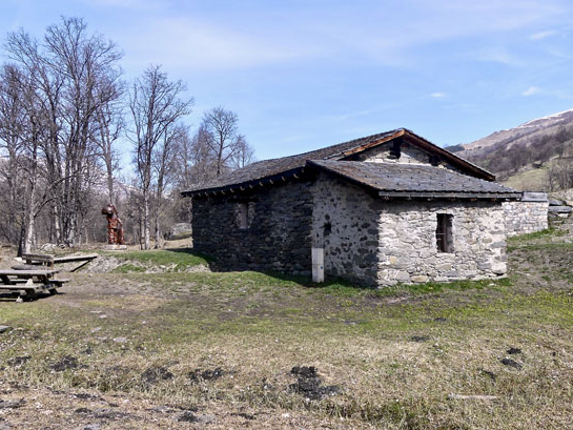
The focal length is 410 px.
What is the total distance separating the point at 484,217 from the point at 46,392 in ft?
35.2

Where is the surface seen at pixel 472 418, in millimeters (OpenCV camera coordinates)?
(1770, 1941, 3909)

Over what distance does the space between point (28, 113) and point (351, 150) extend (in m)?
17.4

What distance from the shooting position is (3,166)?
2259 cm

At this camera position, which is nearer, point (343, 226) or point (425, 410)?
point (425, 410)

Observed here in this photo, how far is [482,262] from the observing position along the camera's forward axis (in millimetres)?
11151

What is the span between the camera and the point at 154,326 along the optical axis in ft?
23.3

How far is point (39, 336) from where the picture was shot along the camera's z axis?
6680mm

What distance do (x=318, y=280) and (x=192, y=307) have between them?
13.0 feet

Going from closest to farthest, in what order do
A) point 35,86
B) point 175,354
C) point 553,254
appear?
point 175,354 → point 553,254 → point 35,86

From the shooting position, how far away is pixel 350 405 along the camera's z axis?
4.29 metres

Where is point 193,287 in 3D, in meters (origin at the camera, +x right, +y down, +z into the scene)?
(-2.55, 2.00, 11.36)

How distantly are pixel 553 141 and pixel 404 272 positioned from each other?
75.5m

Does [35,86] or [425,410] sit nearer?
[425,410]

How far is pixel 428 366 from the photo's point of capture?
5098 mm

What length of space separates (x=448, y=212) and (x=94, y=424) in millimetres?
9517

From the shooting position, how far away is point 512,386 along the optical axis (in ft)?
15.2

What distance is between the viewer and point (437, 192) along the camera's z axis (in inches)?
412

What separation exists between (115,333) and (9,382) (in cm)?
164

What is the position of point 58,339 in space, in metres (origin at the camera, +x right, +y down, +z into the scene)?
(-3.61, 1.97, 6.54)

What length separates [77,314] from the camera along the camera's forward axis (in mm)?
7840

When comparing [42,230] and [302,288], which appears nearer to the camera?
[302,288]

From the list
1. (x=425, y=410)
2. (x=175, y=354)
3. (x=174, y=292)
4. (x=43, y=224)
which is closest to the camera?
(x=425, y=410)
